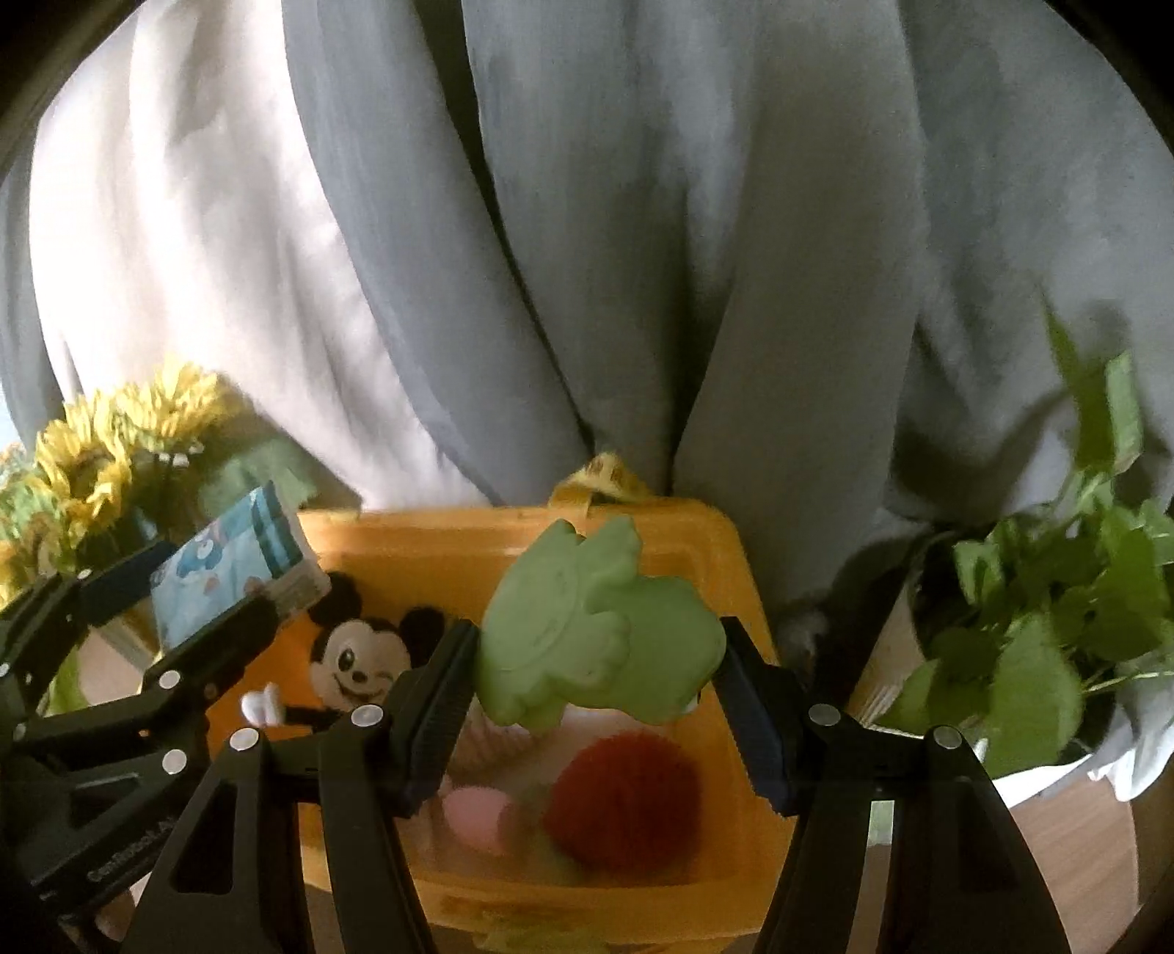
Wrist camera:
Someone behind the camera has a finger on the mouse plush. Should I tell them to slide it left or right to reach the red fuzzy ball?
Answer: right
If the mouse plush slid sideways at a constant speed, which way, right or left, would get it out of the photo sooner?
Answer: left
